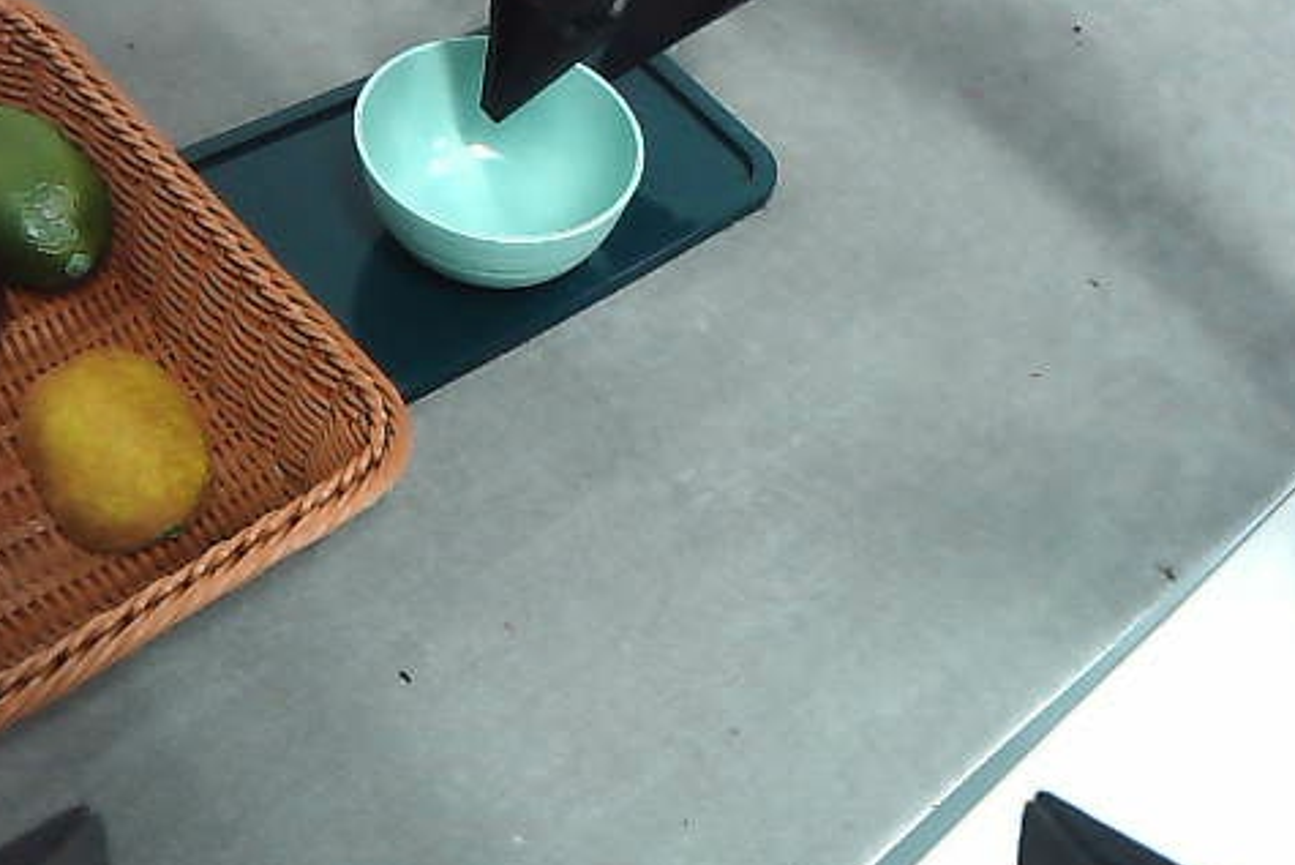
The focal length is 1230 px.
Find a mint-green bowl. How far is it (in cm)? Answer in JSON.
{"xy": [497, 167], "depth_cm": 56.5}
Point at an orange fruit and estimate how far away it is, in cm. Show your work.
Position in the image: (110, 446)
Edge pixels: (69, 363), (168, 536)
Size in the image = sqrt((168 - 69)^2 + (536 - 363)^2) = 199 px
True size: about 6.7 cm
Depth = focal length * true size / size in the image = 1230 * 6.7 / 199 = 41.4 cm
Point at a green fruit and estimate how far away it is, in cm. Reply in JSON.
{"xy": [25, 189], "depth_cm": 45.7}
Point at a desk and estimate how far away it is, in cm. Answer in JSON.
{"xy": [770, 508], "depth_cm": 50.7}
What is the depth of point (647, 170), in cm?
59.5
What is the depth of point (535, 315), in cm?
53.8
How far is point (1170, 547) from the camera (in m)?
0.527
